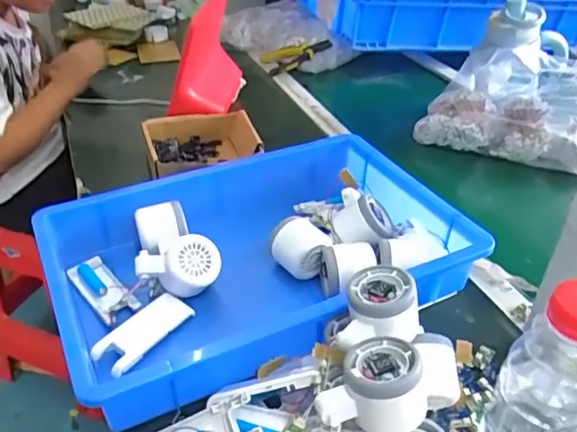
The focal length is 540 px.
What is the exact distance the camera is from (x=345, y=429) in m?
0.425

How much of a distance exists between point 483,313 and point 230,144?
48.1cm

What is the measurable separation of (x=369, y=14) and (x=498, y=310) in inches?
27.33

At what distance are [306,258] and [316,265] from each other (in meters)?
0.016

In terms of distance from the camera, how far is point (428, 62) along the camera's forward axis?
3.791 feet

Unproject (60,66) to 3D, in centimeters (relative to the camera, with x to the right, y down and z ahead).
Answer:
(-41.9, -27.5, 99.4)

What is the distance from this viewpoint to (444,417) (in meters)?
0.478

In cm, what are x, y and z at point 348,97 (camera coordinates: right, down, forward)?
(13.5, -26.6, 120.5)

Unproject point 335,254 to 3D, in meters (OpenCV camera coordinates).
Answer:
(0.051, 0.042, 0.588)

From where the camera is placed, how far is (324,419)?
1.299 feet

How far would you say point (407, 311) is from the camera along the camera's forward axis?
1.460ft

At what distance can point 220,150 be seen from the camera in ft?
2.885

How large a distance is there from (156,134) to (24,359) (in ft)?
2.683

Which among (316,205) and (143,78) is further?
(143,78)

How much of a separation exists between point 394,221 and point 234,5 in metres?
1.075

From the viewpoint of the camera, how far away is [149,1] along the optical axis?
1495 mm

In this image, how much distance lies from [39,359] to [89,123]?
680 mm

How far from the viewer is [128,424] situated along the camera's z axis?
46.1cm

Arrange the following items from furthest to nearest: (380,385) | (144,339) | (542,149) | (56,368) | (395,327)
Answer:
(56,368)
(542,149)
(144,339)
(395,327)
(380,385)

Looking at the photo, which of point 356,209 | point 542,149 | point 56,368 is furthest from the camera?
point 56,368

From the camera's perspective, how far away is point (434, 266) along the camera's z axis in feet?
1.754

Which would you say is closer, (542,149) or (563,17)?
(542,149)

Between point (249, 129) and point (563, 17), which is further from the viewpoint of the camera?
point (563, 17)
